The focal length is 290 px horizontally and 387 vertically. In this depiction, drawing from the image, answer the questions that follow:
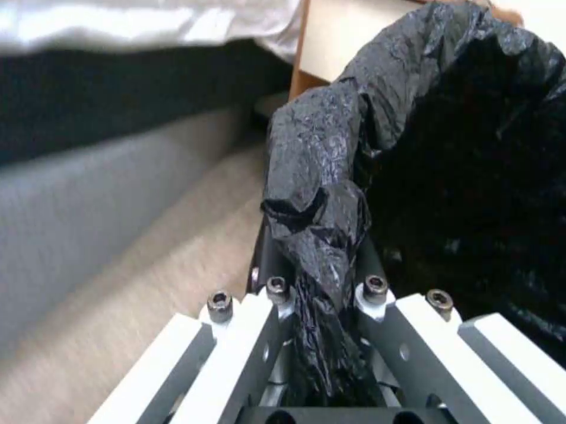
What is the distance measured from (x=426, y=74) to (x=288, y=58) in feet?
2.038

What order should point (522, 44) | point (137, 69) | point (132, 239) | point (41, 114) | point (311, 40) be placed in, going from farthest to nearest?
1. point (311, 40)
2. point (132, 239)
3. point (137, 69)
4. point (41, 114)
5. point (522, 44)

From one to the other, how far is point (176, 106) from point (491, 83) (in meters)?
0.507

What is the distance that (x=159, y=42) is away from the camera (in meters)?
0.406

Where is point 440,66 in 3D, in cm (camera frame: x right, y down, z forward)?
(8.0, -5.5, 14.6)

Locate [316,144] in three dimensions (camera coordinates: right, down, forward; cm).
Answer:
(1.3, -2.0, 11.6)

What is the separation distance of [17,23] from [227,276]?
15.89 inches

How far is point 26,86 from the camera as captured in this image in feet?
1.077

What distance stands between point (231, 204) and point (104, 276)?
0.314 m

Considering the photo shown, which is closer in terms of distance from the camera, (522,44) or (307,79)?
(522,44)

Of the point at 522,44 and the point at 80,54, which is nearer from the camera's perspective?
the point at 522,44

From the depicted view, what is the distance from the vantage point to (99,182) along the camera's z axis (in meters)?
0.449

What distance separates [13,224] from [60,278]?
0.107 metres

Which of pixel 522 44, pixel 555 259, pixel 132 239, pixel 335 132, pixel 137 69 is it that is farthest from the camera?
pixel 132 239

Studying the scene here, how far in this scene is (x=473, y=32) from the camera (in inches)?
5.66

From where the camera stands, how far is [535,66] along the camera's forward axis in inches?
6.03

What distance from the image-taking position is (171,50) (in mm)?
476

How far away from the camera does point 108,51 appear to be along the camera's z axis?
0.390m

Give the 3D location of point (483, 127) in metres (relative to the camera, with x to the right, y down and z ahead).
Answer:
(0.124, -0.039, 0.177)

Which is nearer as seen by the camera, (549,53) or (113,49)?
(549,53)

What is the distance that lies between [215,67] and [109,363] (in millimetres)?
434

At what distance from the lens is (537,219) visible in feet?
0.624

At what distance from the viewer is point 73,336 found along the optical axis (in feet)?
1.402
